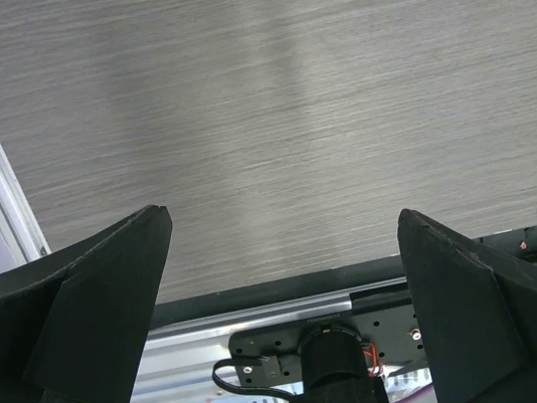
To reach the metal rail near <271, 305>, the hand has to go left.
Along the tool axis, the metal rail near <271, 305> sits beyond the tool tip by 0.065 m.
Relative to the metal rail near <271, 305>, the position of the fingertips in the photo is higher.
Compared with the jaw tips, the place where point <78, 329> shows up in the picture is lower.
